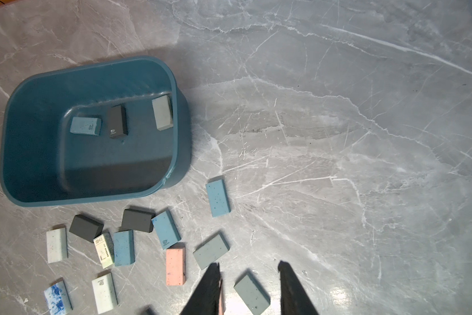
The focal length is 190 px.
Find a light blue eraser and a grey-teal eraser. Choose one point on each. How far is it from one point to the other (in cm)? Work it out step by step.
Light blue eraser: at (164, 224), depth ≈ 26.8 cm
Grey-teal eraser: at (249, 289), depth ≈ 24.6 cm
Difference in the image plane ≈ 13.9 cm
Depth difference = 26.8 − 24.6 = 2.2 cm
Total distance = √(difference in the image plane² + depth difference²) = √(13.9² + 2.2²) = 14.1 cm
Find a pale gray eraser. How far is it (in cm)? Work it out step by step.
Location: (160, 103)
Opposite edges: (159, 96), (166, 128)
Apparent size = √((166 − 159)² + (128 − 96)²) = 33 px
Real size ≈ 4.8 cm
Depth = focal length × real size ÷ apparent size = 190 × 4.8 ÷ 33 = 27.6 cm
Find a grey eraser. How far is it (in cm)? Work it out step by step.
Location: (215, 248)
Opposite edges: (197, 261), (225, 240)
Apparent size = √((225 − 197)² + (261 − 240)²) = 35 px
Real size ≈ 4.7 cm
Depth = focal length × real size ÷ apparent size = 190 × 4.7 ÷ 35 = 25.5 cm
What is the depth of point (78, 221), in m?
0.286
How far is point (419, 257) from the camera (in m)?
0.233
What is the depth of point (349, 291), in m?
0.239
